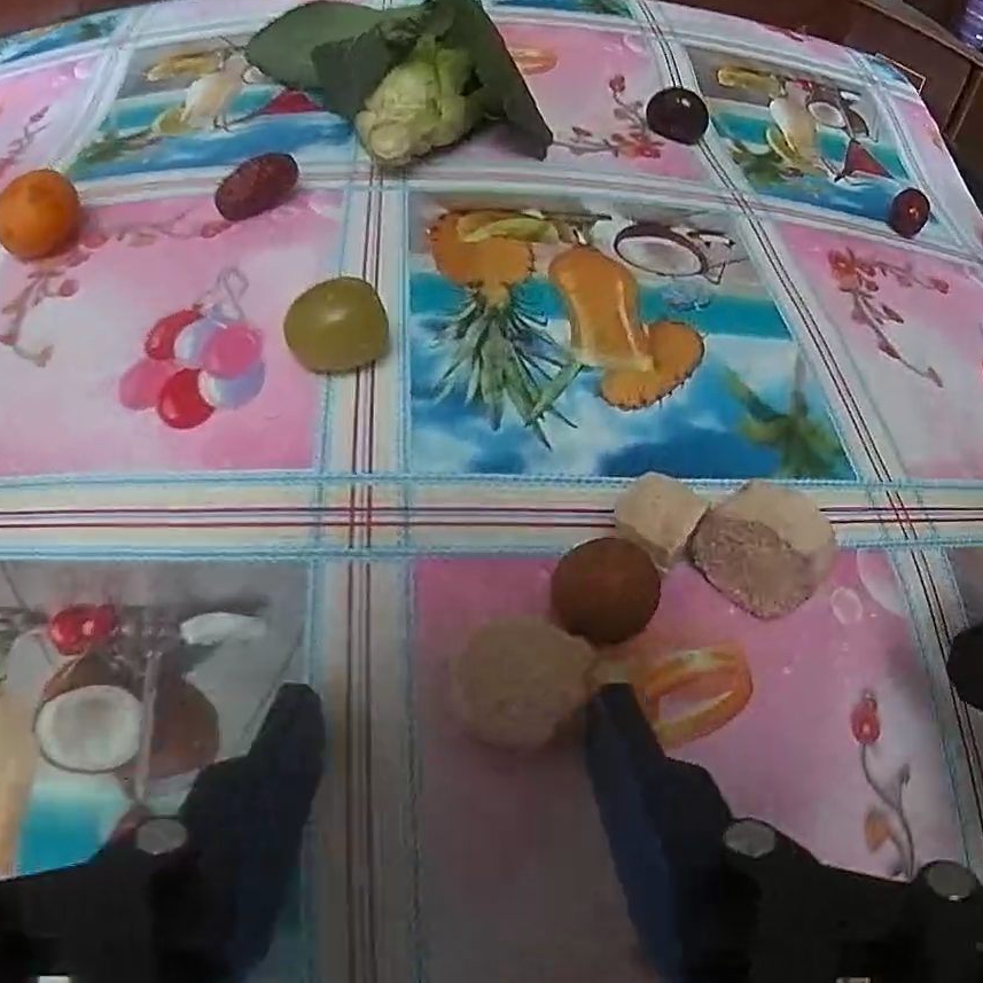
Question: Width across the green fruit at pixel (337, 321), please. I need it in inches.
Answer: ~1.0 in

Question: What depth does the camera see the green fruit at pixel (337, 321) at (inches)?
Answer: ~6.5 in

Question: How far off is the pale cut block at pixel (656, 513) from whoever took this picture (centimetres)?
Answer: ~13.7 cm

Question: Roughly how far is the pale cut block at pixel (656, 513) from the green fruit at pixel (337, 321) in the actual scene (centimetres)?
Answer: ~8.7 cm

